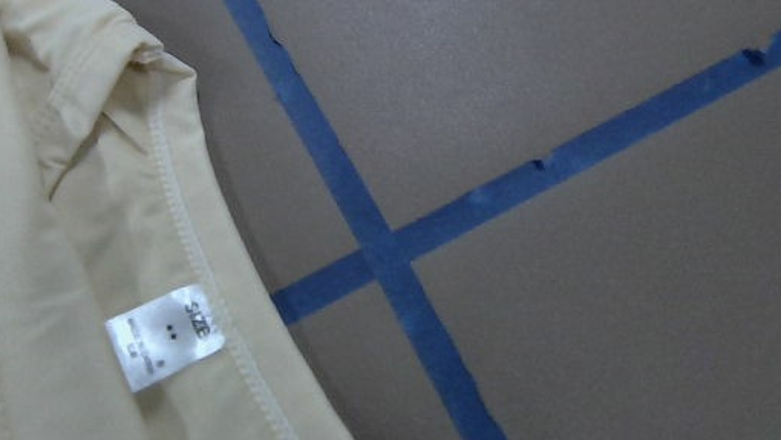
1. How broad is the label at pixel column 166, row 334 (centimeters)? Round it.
I'd put it at 3 cm.
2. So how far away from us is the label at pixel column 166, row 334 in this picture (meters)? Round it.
Roughly 0.19 m.
